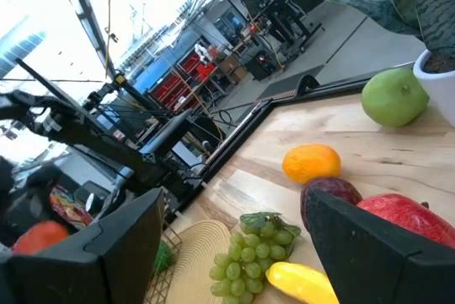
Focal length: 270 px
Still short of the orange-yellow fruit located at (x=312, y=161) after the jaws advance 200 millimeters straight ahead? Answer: yes
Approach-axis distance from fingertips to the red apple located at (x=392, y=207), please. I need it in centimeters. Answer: 7.4
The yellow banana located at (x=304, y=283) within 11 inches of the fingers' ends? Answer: yes
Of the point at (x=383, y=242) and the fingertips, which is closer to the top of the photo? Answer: the fingertips
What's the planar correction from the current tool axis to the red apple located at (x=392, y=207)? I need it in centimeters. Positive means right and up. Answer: 12.0, -4.9
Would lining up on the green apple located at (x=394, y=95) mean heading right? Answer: yes
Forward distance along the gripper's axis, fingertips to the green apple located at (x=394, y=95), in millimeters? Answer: 237
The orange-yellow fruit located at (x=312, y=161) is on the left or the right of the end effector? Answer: right
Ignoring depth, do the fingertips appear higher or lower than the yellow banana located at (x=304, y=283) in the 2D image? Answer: higher
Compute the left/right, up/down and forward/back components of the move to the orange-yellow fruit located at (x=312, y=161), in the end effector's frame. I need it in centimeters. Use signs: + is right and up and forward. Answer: 12.5, -8.4, 24.7
